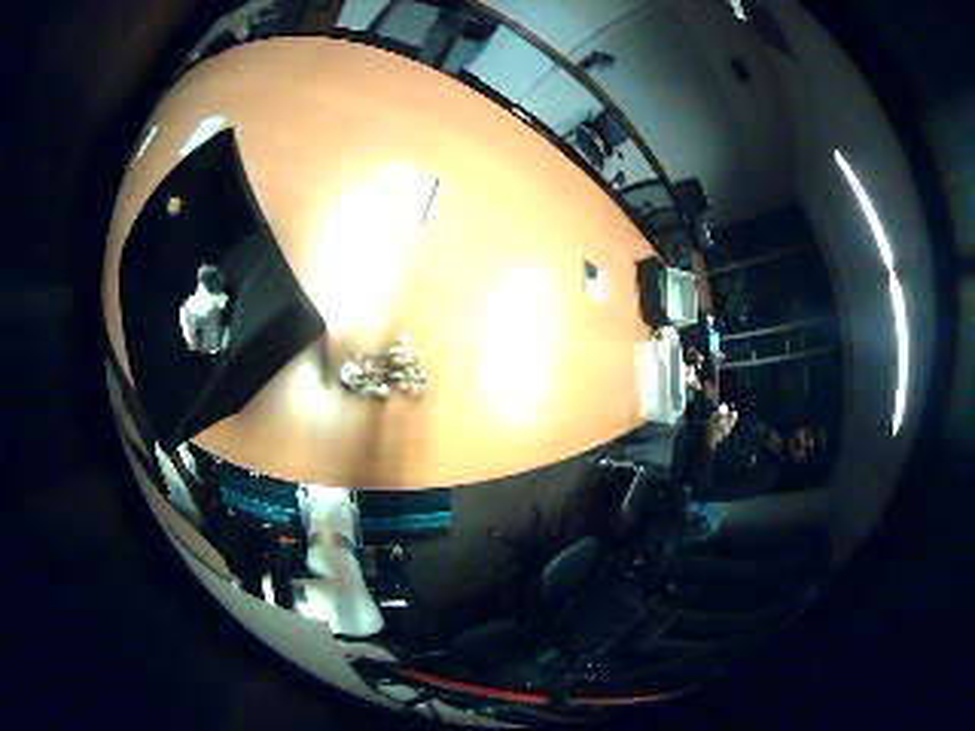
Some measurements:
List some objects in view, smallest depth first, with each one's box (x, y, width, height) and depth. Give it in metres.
white box: [634, 326, 52, 100], 0.985 m
white box: [664, 268, 34, 58], 1.308 m
black office chair: [588, 110, 40, 45], 1.881 m
black office chair: [573, 122, 33, 49], 2.006 m

